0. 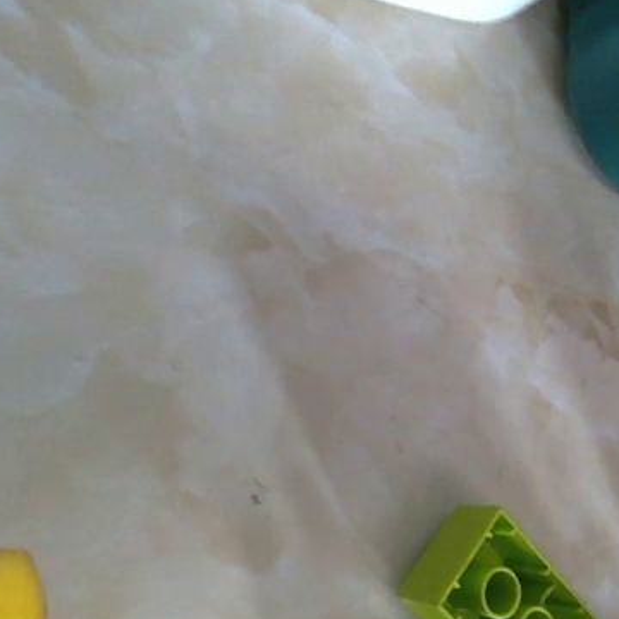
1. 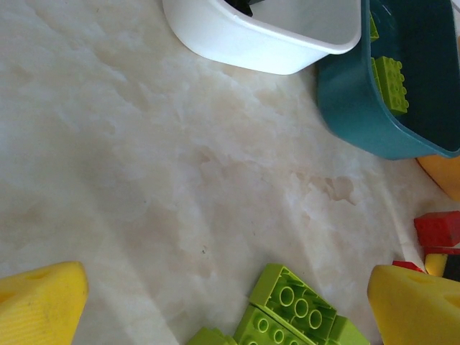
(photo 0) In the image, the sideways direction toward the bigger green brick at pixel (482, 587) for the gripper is right.
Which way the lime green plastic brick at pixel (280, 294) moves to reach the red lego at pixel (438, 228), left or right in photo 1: right.
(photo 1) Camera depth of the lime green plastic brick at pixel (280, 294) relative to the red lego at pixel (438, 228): closer.
